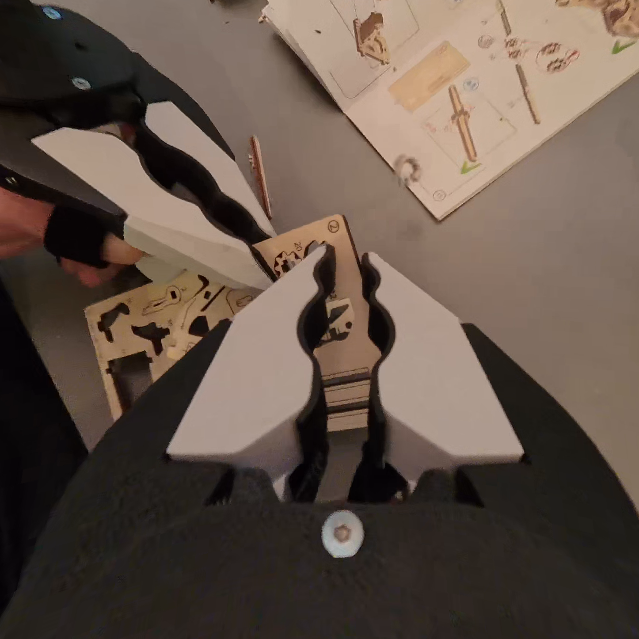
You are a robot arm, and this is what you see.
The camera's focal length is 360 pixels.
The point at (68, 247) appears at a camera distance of 15 cm.
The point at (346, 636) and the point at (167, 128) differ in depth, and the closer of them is the point at (346, 636).
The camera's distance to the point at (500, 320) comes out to 16 cm.
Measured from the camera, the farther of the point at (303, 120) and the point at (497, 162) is the point at (303, 120).
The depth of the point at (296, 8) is 17 cm.
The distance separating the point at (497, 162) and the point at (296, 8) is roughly 13 cm.
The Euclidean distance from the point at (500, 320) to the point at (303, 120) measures 16 cm.
